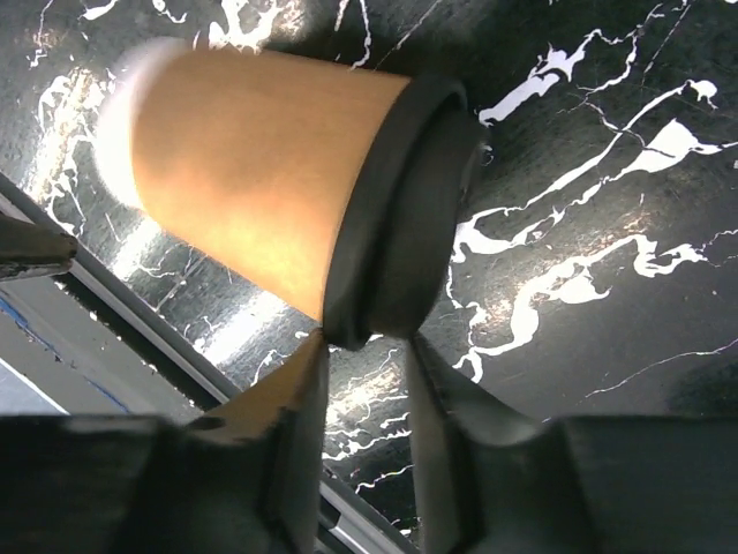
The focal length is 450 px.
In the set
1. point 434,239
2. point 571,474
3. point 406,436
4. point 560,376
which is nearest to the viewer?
point 571,474

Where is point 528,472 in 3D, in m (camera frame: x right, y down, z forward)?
(0.014, 0.018, 0.041)

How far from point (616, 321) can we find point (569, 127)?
85 mm

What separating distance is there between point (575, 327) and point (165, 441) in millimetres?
192

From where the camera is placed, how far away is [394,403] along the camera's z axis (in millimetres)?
253

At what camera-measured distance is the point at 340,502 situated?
1.046 feet

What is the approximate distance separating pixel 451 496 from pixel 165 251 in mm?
228

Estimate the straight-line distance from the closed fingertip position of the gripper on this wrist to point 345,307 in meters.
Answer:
0.03

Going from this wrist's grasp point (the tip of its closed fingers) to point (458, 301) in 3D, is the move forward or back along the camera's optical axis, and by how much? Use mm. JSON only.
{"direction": "forward", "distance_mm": 59}

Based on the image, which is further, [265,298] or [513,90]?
[265,298]

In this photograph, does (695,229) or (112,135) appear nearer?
(695,229)

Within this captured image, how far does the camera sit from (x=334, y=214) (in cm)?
11.6

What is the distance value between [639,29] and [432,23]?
2.59 inches

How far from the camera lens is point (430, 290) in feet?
0.42

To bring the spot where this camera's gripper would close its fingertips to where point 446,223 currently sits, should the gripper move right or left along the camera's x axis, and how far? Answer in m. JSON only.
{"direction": "right", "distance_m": 0.022}

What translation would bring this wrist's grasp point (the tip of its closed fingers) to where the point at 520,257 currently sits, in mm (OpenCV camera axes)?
(63, -29, 40)

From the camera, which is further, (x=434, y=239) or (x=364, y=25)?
(x=364, y=25)

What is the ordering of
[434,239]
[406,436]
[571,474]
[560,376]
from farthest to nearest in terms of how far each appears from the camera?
[406,436] > [560,376] > [434,239] > [571,474]

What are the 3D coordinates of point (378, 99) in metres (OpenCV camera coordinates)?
(0.001, -0.049, 0.122)

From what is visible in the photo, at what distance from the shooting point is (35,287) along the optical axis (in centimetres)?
29.2

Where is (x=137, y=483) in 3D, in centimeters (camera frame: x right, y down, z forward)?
(-1.7, 1.5, 3.3)

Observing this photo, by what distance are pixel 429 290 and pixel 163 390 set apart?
0.25 metres

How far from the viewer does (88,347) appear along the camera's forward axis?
30.8cm

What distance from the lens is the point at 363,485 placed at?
0.30 metres

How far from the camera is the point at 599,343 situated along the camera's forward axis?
0.20m

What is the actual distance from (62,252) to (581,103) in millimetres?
163

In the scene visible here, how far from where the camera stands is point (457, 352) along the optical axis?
0.732 feet
